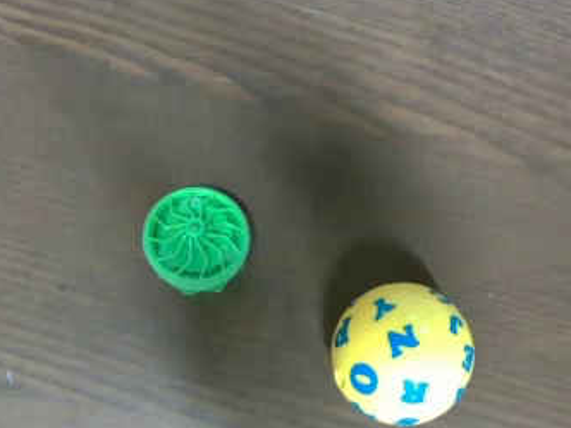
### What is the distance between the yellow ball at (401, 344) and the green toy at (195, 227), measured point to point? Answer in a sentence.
The estimated distance from the green toy at (195, 227) to the yellow ball at (401, 344) is 0.115m.

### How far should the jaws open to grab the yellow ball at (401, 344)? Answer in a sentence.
The real width of the yellow ball at (401, 344) is roughly 0.062m.

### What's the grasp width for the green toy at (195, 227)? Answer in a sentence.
A gripper closing on the green toy at (195, 227) needs an opening of about 0.053m.

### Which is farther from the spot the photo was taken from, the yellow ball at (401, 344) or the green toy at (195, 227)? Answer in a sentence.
Given the yellow ball at (401, 344) and the green toy at (195, 227), the farther one from the lens is the green toy.

